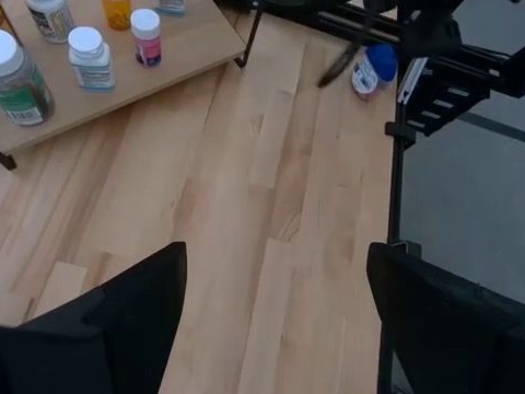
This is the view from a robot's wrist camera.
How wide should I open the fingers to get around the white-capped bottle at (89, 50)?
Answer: approximately 4.9 cm
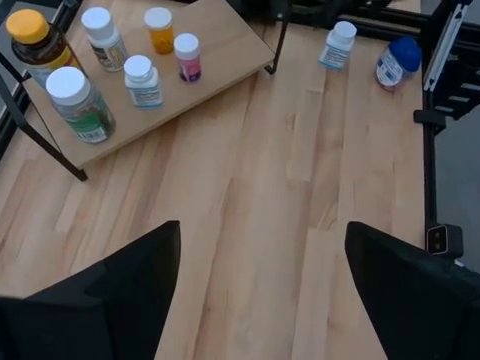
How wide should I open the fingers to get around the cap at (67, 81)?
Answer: approximately 4.8 cm
